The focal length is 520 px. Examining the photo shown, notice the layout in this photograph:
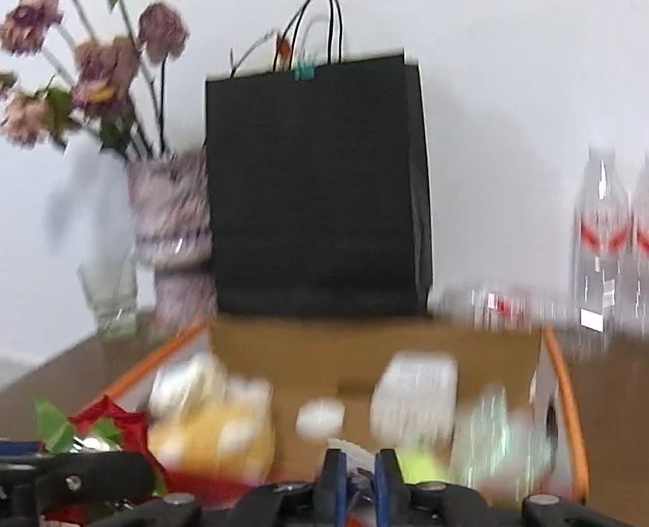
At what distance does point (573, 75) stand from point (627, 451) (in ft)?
1.409

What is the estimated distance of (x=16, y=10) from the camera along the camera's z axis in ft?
1.542

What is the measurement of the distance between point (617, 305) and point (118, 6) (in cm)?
85.8

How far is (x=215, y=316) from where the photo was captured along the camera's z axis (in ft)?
2.349

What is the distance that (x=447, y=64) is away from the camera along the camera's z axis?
0.595 meters

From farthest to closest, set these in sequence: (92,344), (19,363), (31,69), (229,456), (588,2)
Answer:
1. (19,363)
2. (31,69)
3. (92,344)
4. (588,2)
5. (229,456)

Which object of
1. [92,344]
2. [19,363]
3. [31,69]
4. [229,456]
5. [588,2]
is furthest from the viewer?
[19,363]

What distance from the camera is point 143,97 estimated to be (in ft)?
2.238

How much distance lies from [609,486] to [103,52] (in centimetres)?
64.3

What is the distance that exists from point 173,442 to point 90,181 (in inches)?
26.03

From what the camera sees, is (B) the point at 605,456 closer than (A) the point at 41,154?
Yes

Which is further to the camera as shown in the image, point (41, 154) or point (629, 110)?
point (41, 154)

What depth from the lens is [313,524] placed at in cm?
8.4

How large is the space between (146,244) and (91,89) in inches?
8.83

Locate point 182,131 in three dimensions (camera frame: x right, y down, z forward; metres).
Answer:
(-0.214, -0.203, 0.752)

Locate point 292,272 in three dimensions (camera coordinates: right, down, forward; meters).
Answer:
(-0.037, 0.010, 0.609)

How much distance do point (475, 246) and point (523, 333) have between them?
0.759 feet

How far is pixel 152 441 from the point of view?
0.337 m

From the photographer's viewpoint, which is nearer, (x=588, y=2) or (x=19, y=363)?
(x=588, y=2)

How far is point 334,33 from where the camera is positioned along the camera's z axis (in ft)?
2.083

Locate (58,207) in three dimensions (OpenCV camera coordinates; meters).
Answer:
(-0.504, -0.119, 0.895)

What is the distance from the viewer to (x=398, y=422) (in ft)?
1.224

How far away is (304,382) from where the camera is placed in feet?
1.635
